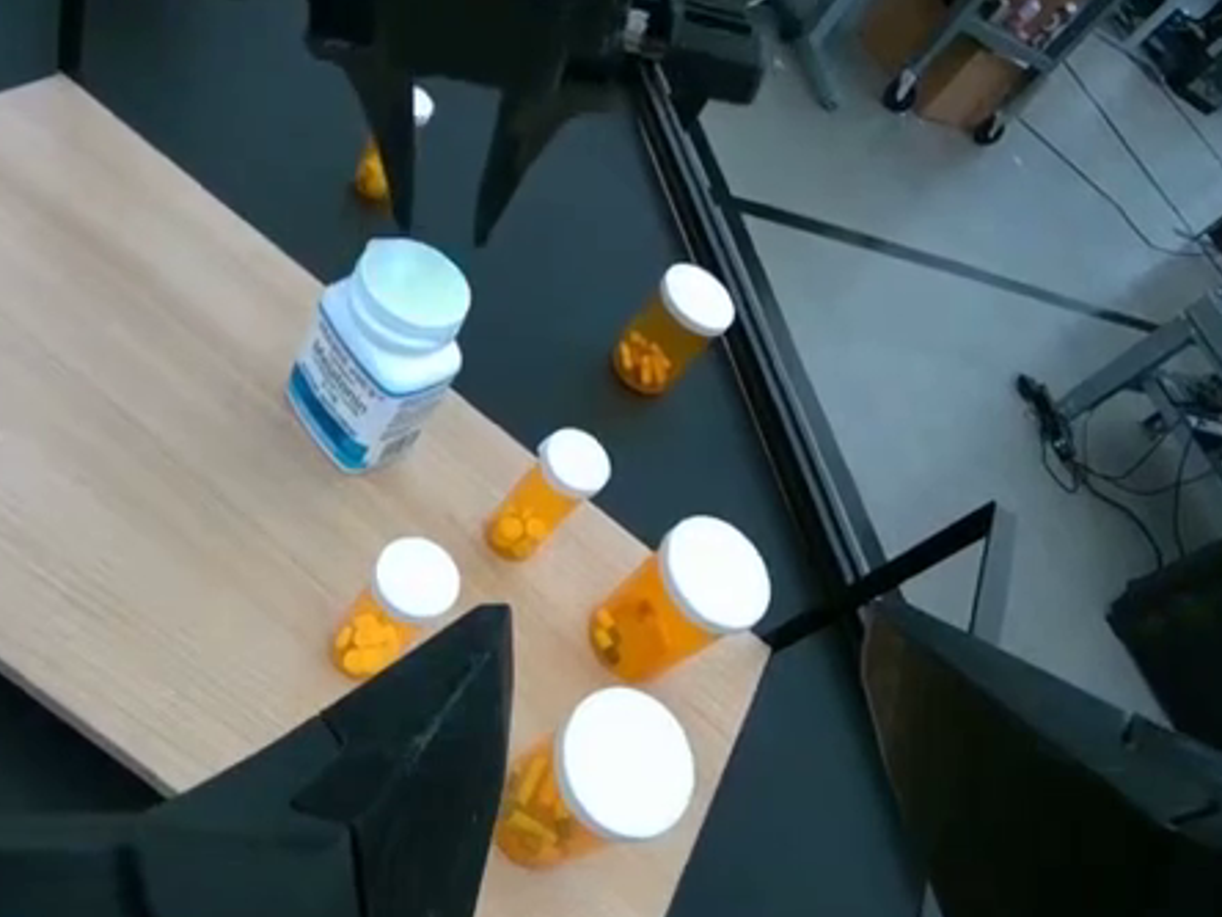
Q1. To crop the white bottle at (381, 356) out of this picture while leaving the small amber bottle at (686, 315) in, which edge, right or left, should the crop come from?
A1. left

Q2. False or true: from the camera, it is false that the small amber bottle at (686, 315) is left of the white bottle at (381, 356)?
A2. true

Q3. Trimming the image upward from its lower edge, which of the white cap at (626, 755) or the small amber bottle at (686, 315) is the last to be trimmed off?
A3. the small amber bottle

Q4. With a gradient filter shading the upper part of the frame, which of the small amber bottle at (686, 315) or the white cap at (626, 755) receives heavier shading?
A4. the small amber bottle

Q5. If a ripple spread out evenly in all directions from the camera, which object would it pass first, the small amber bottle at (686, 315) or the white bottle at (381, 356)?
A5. the white bottle

